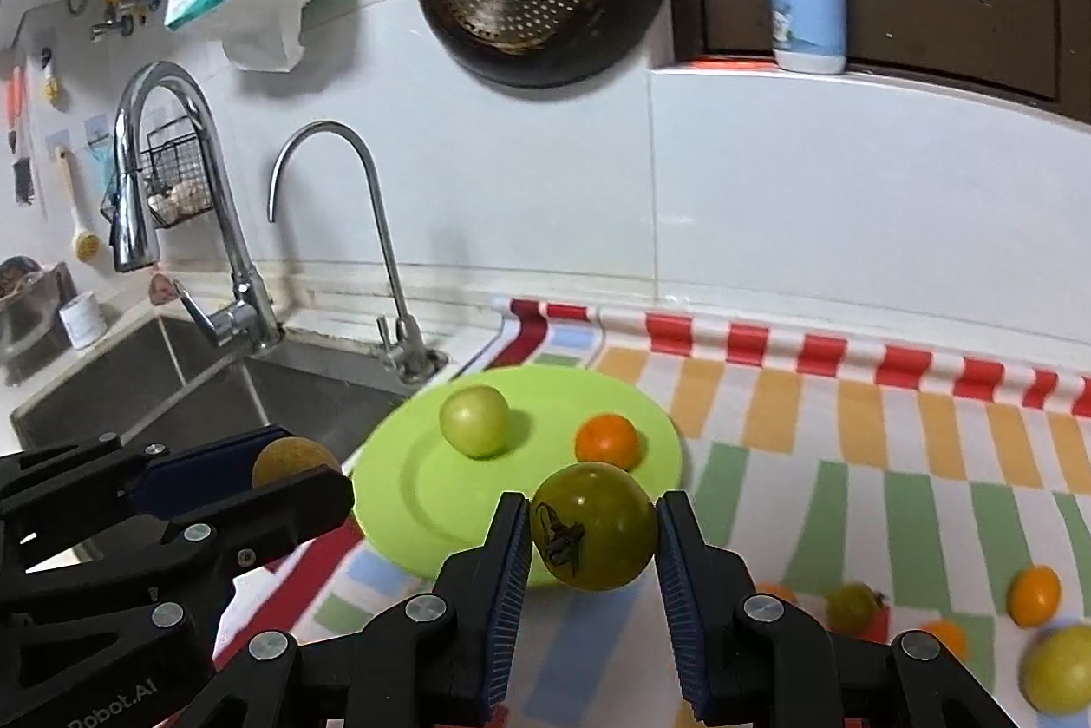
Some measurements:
**Question:** What does the green tomato at pixel 476,415 measure across in cm?
**Answer:** 4.9 centimetres.

**Question:** Which is the far one, the big yellow-green fruit at pixel 591,516 or the green tomato at pixel 476,415?
**Answer:** The green tomato.

**Question:** Is the matte yellow round fruit at pixel 283,457 or is the lime-green plate the farther one from the camera?
**Answer:** The lime-green plate.

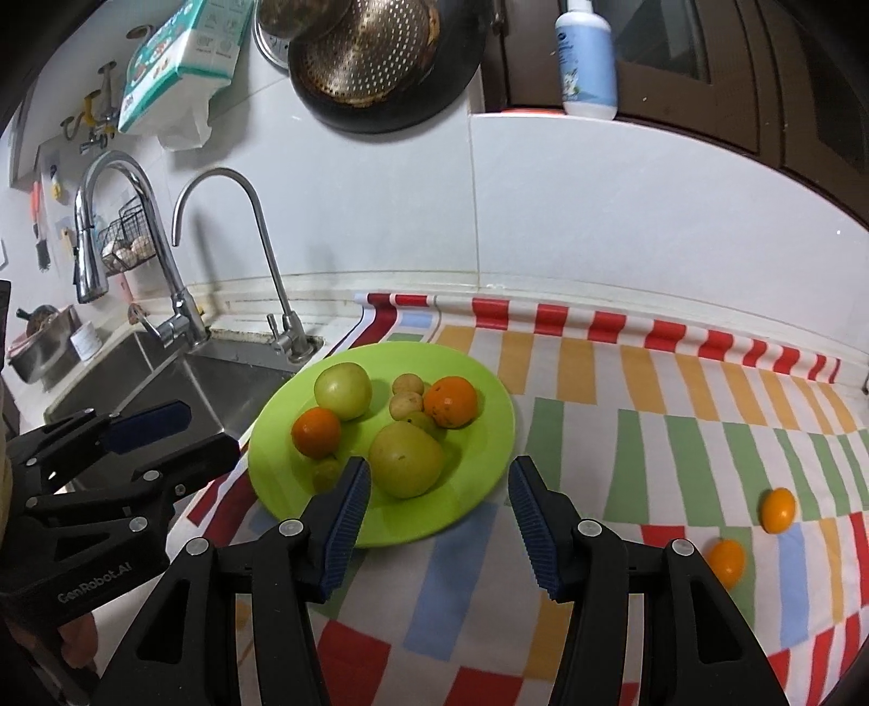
**Question:** What does the large yellow-green fruit at pixel 405,459 measure across in cm?
**Answer:** 4.6 centimetres.

**Question:** Which is the far one, the lime-green plate or the larger faucet at pixel 164,332?
**Answer:** The larger faucet.

**Question:** Is the striped cloth or is the large yellow-green fruit at pixel 405,459 the farther one from the camera?
**Answer:** The striped cloth.

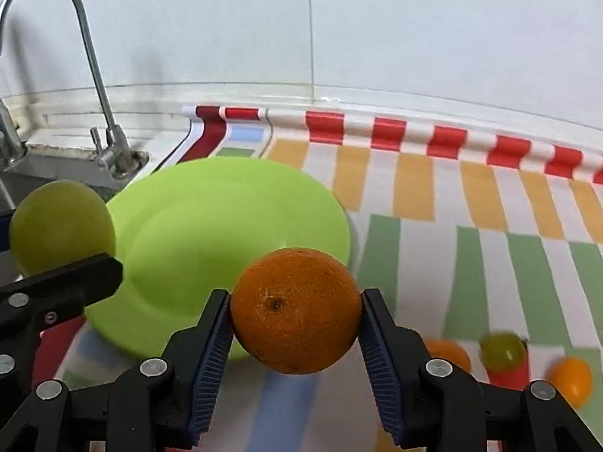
**Question:** What does the orange at pixel 294,301 measure across in cm?
**Answer:** 3.9 centimetres.

**Question:** Which is the far one, the green fruit at pixel 502,350 or the big yellow-green fruit at pixel 60,224?
**Answer:** The green fruit.

**Question:** Is the green plate or is the orange at pixel 294,301 the farther one from the camera?
**Answer:** The green plate.

